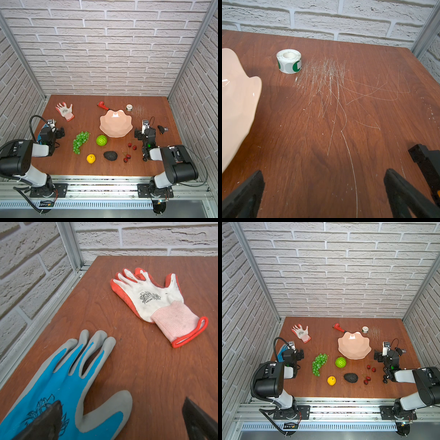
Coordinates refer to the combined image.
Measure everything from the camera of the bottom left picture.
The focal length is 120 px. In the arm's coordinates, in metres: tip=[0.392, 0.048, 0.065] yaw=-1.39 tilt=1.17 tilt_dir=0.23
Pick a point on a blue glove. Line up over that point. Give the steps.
Blue glove: pixel (57, 382)
Where the gripper would land: (126, 416)
Offset right in the picture: about -0.082 m
Offset up in the picture: about 0.033 m
Picture right, in the arm's axes = (cos(yaw), sin(yaw)) = (cos(-1.39), sin(-1.39)) = (0.180, -0.984)
Picture up, in the arm's axes = (-sin(yaw), cos(yaw)) = (0.984, 0.180)
Move = offset right * picture right + offset up * picture up = -0.082 * (0.180, -0.984) + 0.033 * (0.984, 0.180) = (0.018, 0.087) m
Goal = tip + move = (0.392, 0.048) + (0.018, 0.087) = (0.410, 0.135) m
Distance to move = sqrt(0.018^2 + 0.087^2) = 0.089 m
Lined up already (within 0.02 m)? 0.089 >= 0.02, so no
